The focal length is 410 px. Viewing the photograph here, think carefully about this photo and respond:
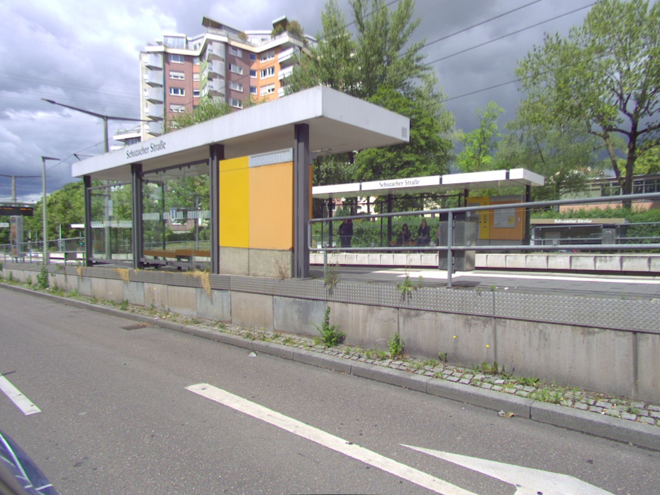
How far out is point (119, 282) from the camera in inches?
425

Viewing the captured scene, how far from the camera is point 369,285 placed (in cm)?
531

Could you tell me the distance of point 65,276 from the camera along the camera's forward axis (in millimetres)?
13886

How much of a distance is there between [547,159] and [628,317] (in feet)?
121

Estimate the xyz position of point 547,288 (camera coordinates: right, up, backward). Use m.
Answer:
(2.31, -0.42, -4.35)

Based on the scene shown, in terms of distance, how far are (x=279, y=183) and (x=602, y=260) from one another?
9406 millimetres

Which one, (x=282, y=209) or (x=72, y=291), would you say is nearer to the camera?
(x=282, y=209)

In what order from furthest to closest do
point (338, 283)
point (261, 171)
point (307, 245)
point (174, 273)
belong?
point (174, 273)
point (261, 171)
point (307, 245)
point (338, 283)

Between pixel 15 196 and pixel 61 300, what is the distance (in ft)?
146

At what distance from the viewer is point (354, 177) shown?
3636 centimetres

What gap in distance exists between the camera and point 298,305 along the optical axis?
6.21 m

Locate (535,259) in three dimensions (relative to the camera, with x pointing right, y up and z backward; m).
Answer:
(6.13, -0.36, -12.16)

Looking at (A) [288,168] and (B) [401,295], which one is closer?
(B) [401,295]

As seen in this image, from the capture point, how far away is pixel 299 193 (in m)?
6.19

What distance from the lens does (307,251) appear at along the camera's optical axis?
6284 millimetres

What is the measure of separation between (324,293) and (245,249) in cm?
199

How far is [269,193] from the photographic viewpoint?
21.9ft

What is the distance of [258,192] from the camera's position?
6.89m

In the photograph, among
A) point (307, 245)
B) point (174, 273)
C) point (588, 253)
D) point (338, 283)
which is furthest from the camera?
point (588, 253)

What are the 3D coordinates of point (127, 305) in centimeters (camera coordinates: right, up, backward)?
(-496, -139, -1017)

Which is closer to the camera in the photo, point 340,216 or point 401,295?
point 401,295

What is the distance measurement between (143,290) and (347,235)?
10.7 metres

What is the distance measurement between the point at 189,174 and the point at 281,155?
21.2 feet
